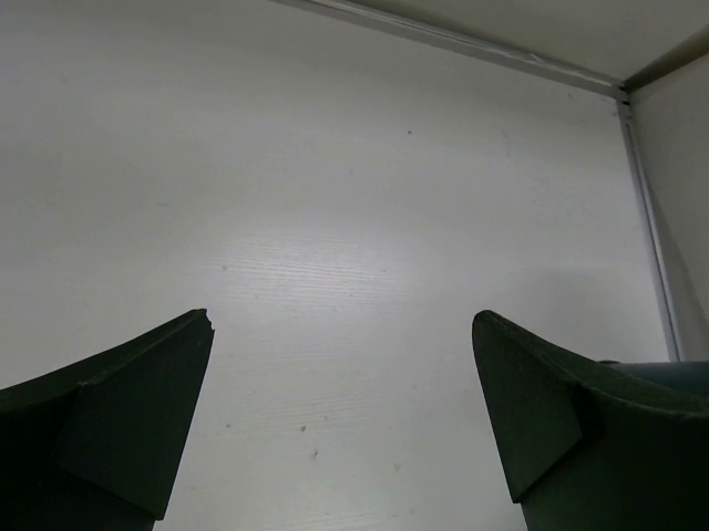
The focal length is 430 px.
please estimate depth for point (401, 194)
A rough figure will do.
52cm

Order point (487, 144) and point (346, 226) by distance to the camera: which is closest?
Point (346, 226)

Let me know the depth of point (304, 96). A rough figure will do.
50cm

Camera distance of point (256, 423)? A rough figure will do.
40cm

Say whether point (248, 460) sits closer to the lens than point (279, 29) does. Reply YES or NO.
YES

